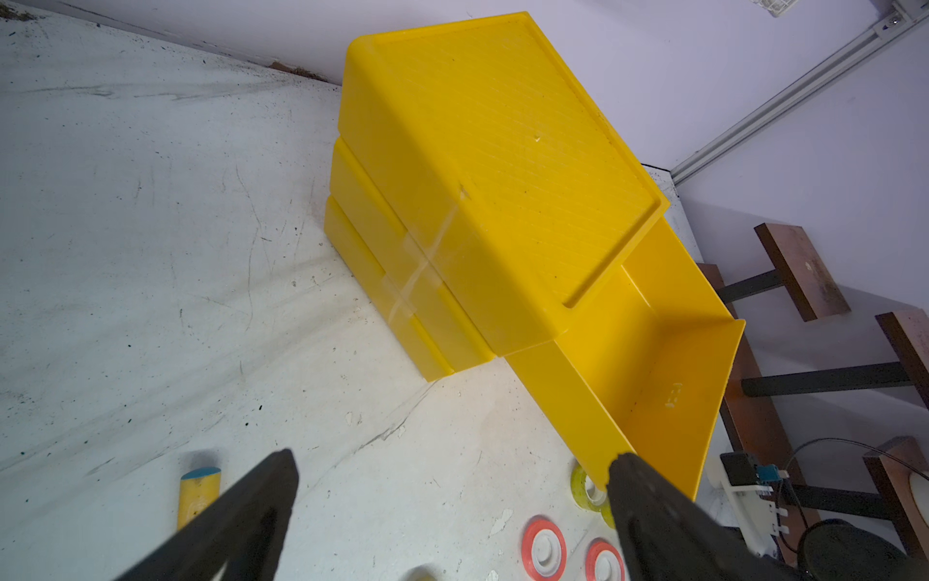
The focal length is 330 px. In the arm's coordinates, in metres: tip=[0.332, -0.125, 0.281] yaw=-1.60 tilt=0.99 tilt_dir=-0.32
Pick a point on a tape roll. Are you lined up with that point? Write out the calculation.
Tape roll: pixel (543, 539)
Spot straight below the gripper: (343, 463)
Error right in the picture ≈ 0.225 m
Error up in the picture ≈ -0.071 m
Picture right, in the arm's axes = (cos(yaw), sin(yaw)) = (cos(-1.60), sin(-1.60)) = (-0.029, -1.000)
Picture up, in the arm's axes = (-sin(yaw), cos(yaw)) = (1.000, -0.029)
Move = error right × picture right + error up × picture up = 0.225 × (-0.029, -1.000) + (-0.071) × (1.000, -0.029) = (-0.078, -0.223) m
Target = tip + move = (0.332, -0.125) + (-0.078, -0.223) = (0.254, -0.348) m
Distance to move = √((-0.078)² + (-0.223)²) = 0.236 m
Lined up (within 0.02 m)? 0.236 ≥ 0.02, so no
